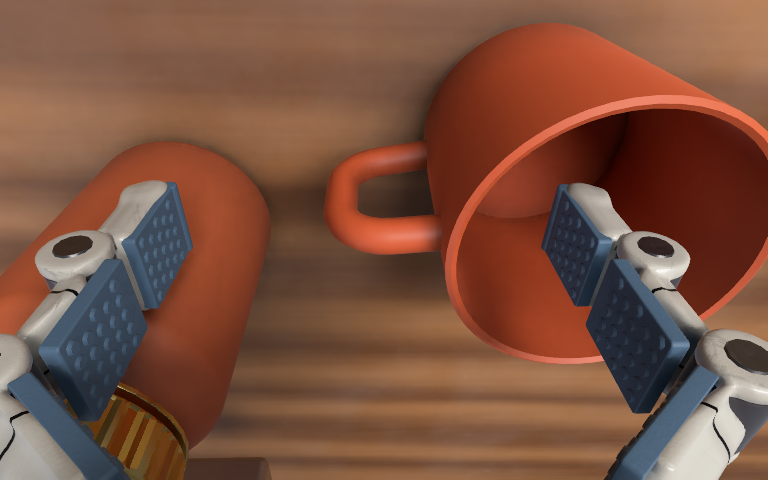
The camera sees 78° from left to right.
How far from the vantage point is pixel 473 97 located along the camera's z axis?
5.80 inches

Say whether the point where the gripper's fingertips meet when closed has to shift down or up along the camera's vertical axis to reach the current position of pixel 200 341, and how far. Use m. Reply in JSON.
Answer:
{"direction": "down", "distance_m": 0.036}

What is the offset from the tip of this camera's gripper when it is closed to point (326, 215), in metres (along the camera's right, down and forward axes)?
(-0.014, 0.000, 0.008)

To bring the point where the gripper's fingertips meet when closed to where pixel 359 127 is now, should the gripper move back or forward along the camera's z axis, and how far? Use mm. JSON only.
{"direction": "forward", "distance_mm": 57}

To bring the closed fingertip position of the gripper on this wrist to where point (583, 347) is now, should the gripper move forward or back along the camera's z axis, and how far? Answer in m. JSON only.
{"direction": "forward", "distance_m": 0.018}

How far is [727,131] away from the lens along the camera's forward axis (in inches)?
4.90

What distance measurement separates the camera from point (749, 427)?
0.084m

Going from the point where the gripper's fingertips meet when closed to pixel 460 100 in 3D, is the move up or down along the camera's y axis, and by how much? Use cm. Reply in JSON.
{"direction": "up", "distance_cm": 3.8}

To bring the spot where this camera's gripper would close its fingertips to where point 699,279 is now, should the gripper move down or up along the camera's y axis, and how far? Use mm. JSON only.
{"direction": "down", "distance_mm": 20}

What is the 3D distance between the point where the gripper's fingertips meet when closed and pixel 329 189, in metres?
0.025

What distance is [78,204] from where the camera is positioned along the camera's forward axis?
0.158 meters

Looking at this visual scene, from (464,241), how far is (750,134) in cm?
9.5

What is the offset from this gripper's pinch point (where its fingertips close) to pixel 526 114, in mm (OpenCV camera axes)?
(39, -24, -22)

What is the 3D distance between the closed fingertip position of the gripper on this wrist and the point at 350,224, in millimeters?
6

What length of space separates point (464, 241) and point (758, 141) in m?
0.096

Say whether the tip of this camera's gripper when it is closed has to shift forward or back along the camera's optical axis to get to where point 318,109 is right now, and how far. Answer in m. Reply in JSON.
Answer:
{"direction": "forward", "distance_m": 0.052}

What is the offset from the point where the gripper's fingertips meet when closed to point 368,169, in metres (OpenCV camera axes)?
(-0.002, -0.018, 0.034)

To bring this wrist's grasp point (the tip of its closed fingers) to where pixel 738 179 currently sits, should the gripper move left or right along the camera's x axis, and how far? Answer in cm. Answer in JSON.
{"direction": "right", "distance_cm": 10.4}

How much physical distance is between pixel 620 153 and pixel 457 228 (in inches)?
4.53

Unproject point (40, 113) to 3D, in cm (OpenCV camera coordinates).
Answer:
(-13.7, -5.0, 18.9)
